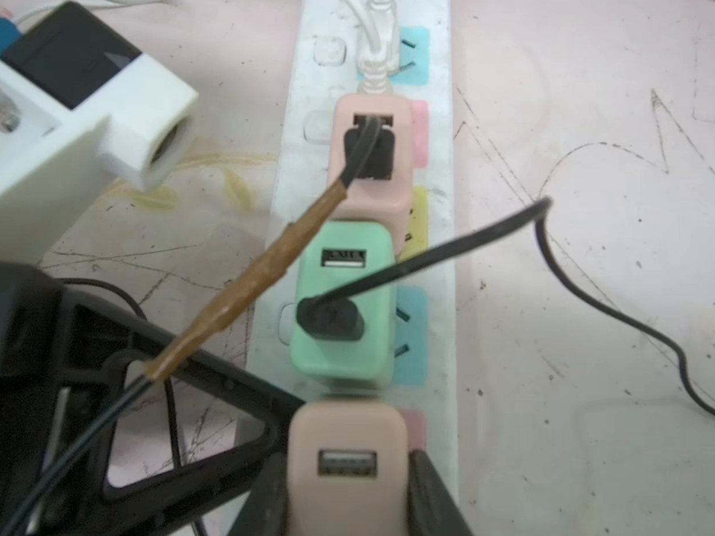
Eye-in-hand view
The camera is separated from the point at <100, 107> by 12 cm.
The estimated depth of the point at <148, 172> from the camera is 13 cm.
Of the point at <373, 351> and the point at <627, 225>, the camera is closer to the point at <373, 351>.
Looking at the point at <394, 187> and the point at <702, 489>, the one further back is the point at <702, 489>.
